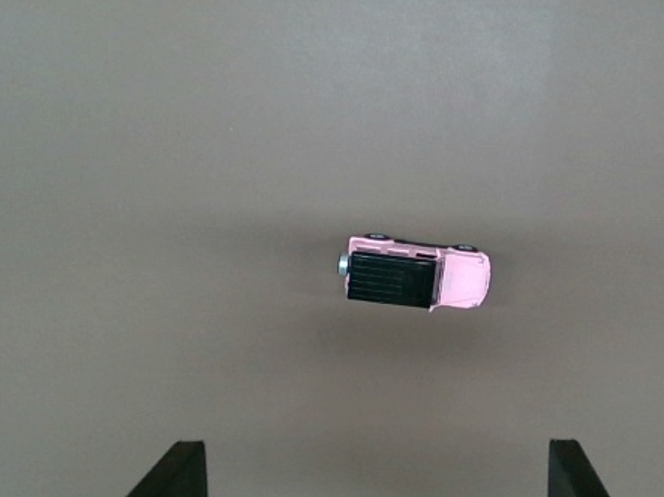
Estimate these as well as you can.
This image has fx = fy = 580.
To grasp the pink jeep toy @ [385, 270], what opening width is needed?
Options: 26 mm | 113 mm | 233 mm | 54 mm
54 mm

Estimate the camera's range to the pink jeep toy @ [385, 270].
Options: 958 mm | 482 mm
482 mm

